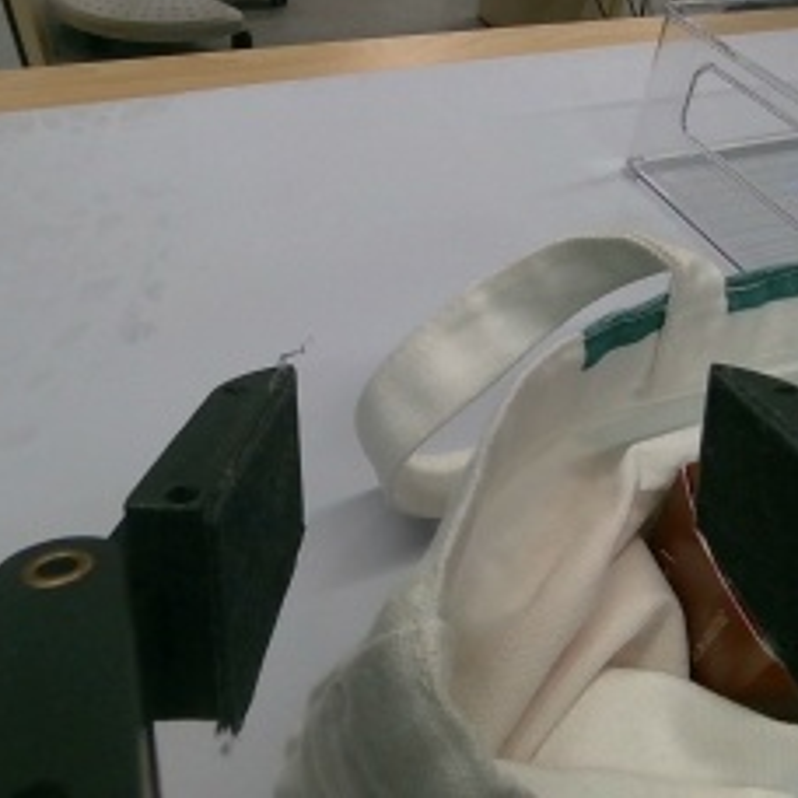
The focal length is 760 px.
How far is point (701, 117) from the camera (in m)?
0.379
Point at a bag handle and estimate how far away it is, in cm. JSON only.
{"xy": [470, 341], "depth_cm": 17.6}
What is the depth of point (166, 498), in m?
0.072
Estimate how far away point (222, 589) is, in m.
0.071
